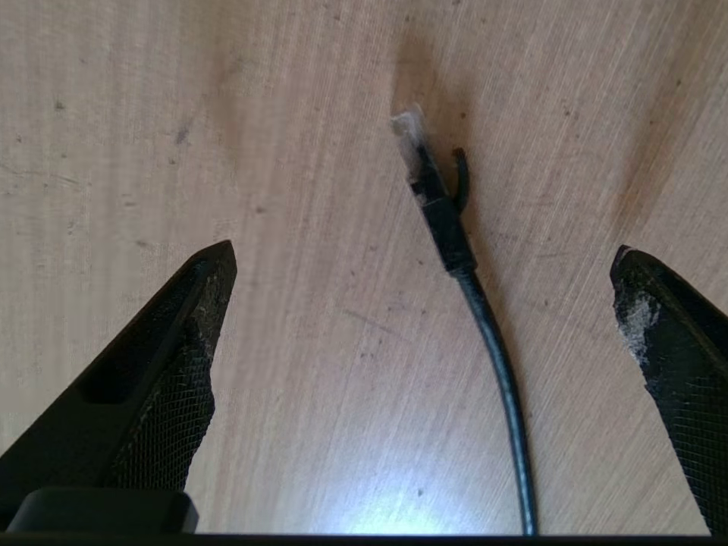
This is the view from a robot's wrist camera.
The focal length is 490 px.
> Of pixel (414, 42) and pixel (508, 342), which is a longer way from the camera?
Pixel (508, 342)
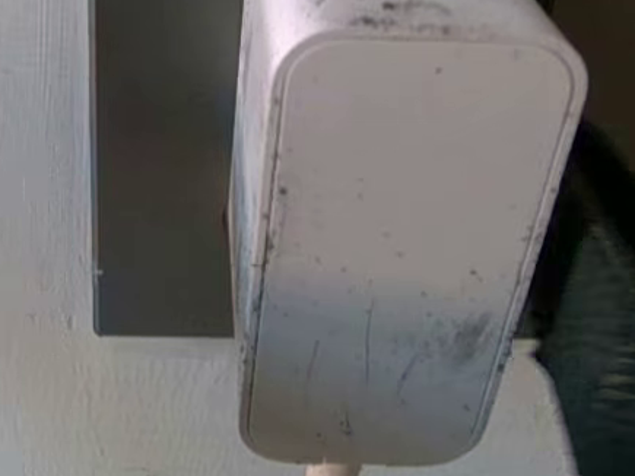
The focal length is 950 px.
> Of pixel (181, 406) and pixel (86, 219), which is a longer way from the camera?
Pixel (181, 406)
